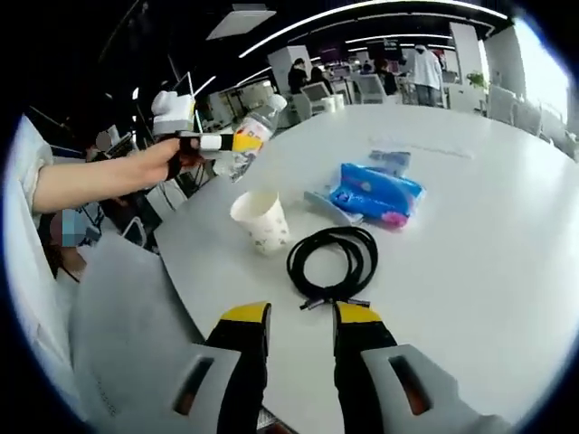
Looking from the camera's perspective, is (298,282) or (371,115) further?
(371,115)

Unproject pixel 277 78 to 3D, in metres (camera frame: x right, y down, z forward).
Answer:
(-0.600, -3.938, 4.177)

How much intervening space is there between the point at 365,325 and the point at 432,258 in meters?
0.17

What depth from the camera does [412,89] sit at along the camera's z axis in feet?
6.33

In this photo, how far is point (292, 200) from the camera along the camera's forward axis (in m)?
0.37

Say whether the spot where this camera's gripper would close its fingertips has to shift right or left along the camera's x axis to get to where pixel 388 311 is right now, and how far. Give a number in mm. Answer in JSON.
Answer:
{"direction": "right", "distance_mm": 81}

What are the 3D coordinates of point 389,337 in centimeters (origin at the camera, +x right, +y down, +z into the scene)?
(4.1, 5.4, 6.8)

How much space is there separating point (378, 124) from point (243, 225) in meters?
0.62

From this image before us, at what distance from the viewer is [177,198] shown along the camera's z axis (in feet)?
4.82

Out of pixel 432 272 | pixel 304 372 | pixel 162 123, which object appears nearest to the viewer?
pixel 304 372

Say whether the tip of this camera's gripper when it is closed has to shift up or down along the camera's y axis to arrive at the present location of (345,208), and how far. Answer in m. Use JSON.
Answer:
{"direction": "up", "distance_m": 0.074}

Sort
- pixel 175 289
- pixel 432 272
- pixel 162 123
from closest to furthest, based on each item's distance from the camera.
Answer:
pixel 432 272 → pixel 162 123 → pixel 175 289

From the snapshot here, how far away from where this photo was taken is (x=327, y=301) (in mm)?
198

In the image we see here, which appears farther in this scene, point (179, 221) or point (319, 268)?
point (179, 221)

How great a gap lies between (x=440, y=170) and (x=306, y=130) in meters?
0.57

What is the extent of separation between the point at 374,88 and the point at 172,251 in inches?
109.67

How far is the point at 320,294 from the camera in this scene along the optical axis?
190 millimetres

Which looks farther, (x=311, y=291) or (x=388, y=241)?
(x=388, y=241)

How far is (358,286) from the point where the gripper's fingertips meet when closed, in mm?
80

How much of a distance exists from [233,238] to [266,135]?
19.1 centimetres

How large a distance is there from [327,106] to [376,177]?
0.83 m

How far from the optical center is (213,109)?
403.5cm

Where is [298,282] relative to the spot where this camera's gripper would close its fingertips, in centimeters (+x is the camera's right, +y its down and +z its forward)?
(-1.1, 1.7, 8.6)

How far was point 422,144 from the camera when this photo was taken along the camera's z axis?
400 millimetres

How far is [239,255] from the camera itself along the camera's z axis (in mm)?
297

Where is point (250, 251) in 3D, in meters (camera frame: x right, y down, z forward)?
(-0.078, 0.050, 0.295)

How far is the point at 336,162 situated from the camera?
0.44 meters
